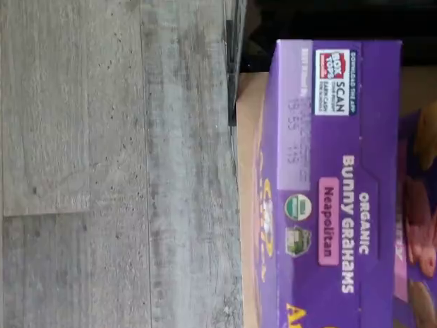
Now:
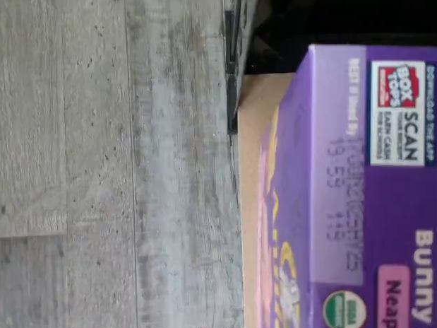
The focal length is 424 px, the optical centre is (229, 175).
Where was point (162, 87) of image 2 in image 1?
[172, 85]
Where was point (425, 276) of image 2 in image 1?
[349, 184]
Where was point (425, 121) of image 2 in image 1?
[349, 87]
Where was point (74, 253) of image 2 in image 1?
[96, 228]
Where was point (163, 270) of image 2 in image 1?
[172, 242]
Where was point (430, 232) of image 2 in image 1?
[352, 156]
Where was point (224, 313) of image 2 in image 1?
[225, 280]
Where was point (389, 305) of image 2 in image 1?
[326, 202]
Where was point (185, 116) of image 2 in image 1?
[191, 111]
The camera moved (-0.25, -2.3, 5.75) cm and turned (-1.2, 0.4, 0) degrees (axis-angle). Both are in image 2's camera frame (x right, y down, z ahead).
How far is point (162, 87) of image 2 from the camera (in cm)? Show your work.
Same point in image 1: (172, 85)
Lens distortion: small
Without the rotation = (172, 85) rotated by (1.2, -0.4, 0) degrees = (169, 76)
Shift in y = 76 - 87 = -11 px
Pixels from centre = 76 - 175 = -99 px
Depth = (focal length * move down - pixels from centre * move ahead) / shift = (424 * (-2.3) - (-99) * 5.75) / (-11) = (-975.2 - (-569.25)) / (-11) = -405.95 / (-11) = 36.9 cm
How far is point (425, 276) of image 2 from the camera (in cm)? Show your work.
Same point in image 1: (349, 184)
Lens distortion: small
Without the rotation = (349, 184) rotated by (1.2, -0.4, 0) degrees = (346, 175)
Shift in y = 175 - 276 = -101 px
Pixels from centre = 175 - 175 = 0 px
Depth = (focal length * move down - pixels from centre * move ahead) / shift = (424 * (-2.3) - 0 * 5.75) / (-101) = (-975.2 - 0) / (-101) = -975.2 / (-101) = 9.7 cm
